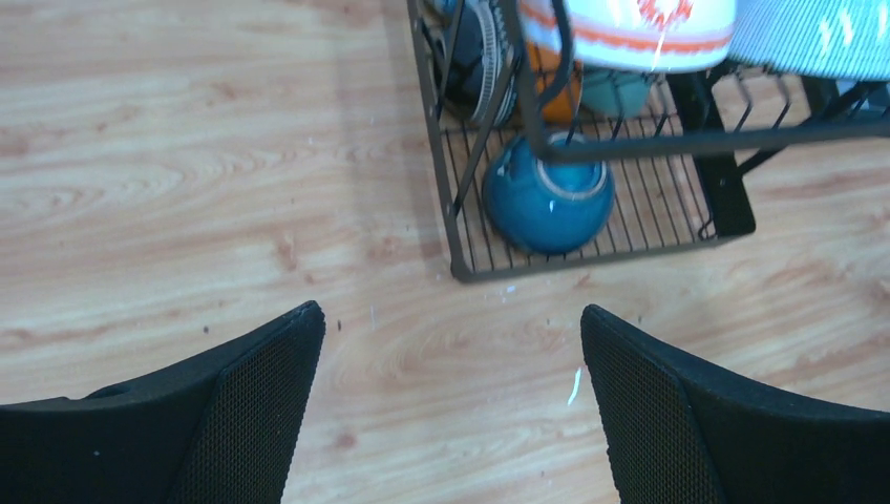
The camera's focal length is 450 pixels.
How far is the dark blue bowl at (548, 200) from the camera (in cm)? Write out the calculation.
Physical size ≈ 11.2 cm
Edge pixels: (484, 182), (606, 220)
Size in pixels = sqrt((606 - 484)^2 + (220 - 182)^2) = 128 px
Distance from the camera = focal length * physical size / size in pixels = 450 * 11.2 / 128 = 39.4 cm
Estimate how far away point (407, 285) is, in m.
0.419
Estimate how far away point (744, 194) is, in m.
0.420
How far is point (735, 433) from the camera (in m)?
0.069
